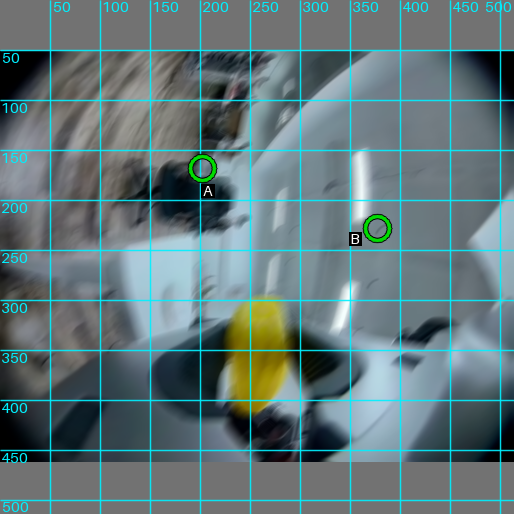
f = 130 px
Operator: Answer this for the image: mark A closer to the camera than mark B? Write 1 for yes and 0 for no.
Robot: 0
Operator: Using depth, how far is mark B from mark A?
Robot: Straight line: 5.7 m.
